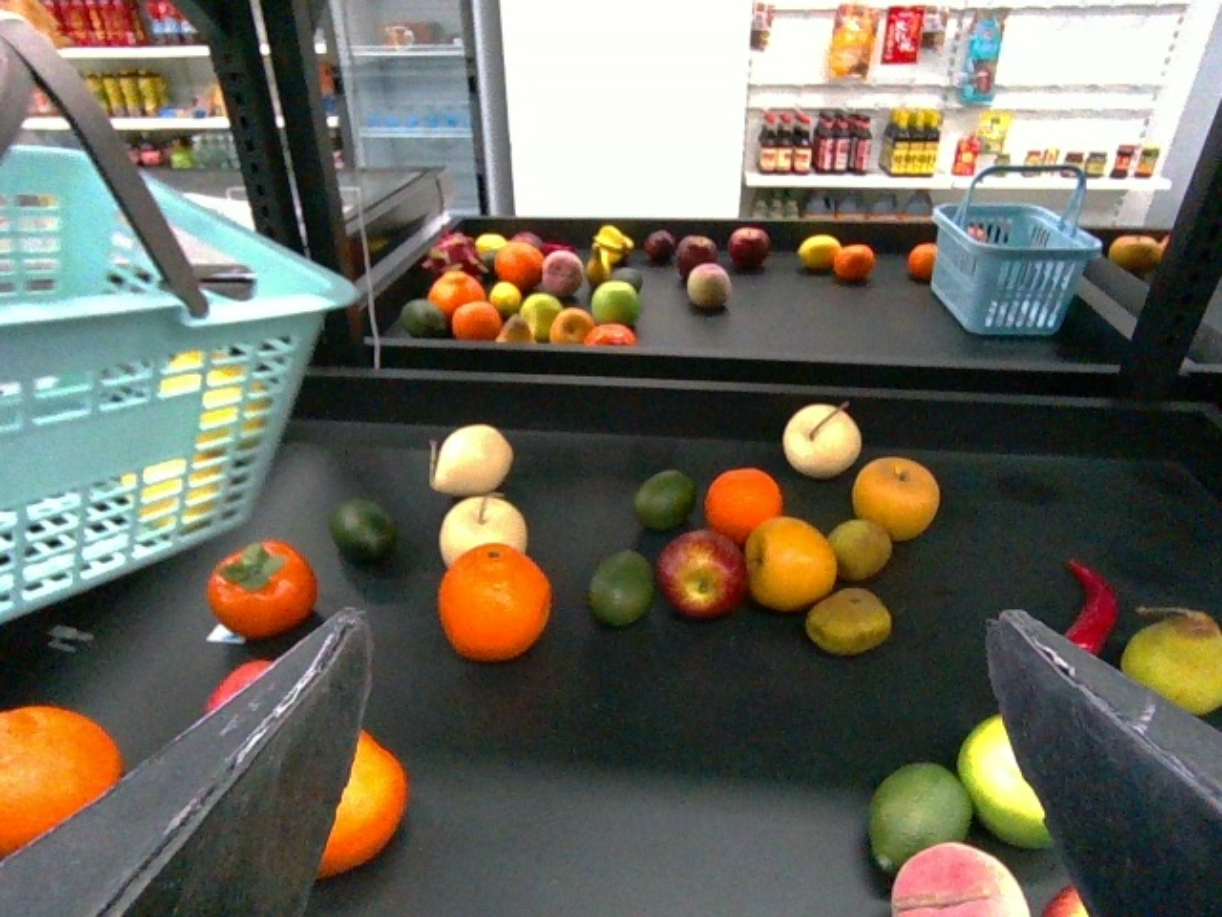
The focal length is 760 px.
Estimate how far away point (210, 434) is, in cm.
46.4
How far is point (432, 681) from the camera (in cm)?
63.4
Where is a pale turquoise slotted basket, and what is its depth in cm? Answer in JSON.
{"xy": [132, 363], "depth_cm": 39.9}
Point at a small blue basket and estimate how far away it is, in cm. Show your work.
Location: (1007, 268)
Opposite edges: (936, 249), (1100, 249)
Size in the image = 1100 - 936 = 164 px
Real size: about 26.6 cm
Distance = focal length * real size / size in the image = 760 * 26.6 / 164 = 123.3 cm
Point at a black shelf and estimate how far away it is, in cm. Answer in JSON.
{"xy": [631, 765], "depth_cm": 56.2}
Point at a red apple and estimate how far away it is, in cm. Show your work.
Location: (703, 572)
Opposite edges: (657, 574), (745, 574)
Size in the image = 745 - 657 = 88 px
Real size: about 7.8 cm
Distance = focal length * real size / size in the image = 760 * 7.8 / 88 = 67.4 cm
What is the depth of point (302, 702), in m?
0.08
